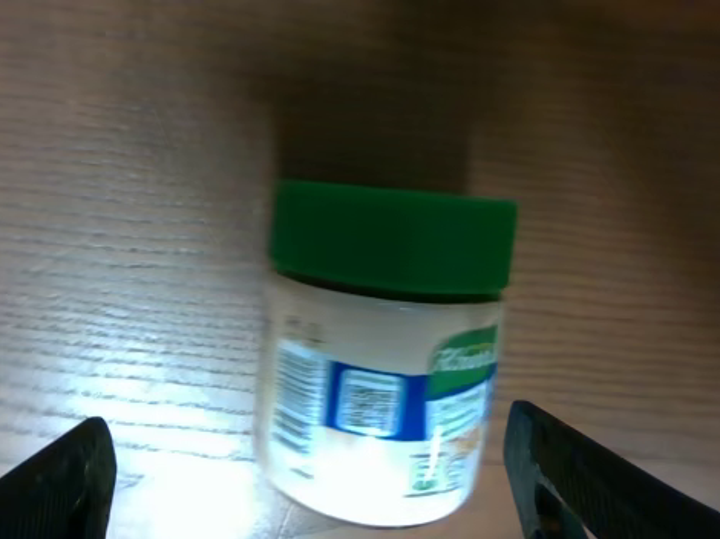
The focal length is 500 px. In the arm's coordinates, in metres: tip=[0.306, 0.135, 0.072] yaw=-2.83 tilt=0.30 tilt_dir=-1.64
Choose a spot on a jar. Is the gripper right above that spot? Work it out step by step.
Jar: pixel (388, 282)
Spot straight below the gripper: (280, 384)
Error right in the picture: about 0.026 m
Error up in the picture: about 0.027 m
Picture right, in the arm's axes = (cos(yaw), sin(yaw)) = (cos(-2.83), sin(-2.83)) = (-0.952, -0.307)
Picture up, in the arm's axes = (-sin(yaw), cos(yaw)) = (0.307, -0.952)
Move = error right * picture right + error up * picture up = 0.026 * (-0.952, -0.307) + 0.027 * (0.307, -0.952) = (-0.016, -0.034) m
Goal = tip + move = (0.306, 0.135) + (-0.016, -0.034) = (0.290, 0.101) m
Distance to move = sqrt((-0.016)^2 + (-0.034)^2) = 0.038 m
Lined up (within 0.02 m)? 0.038 >= 0.02, so no
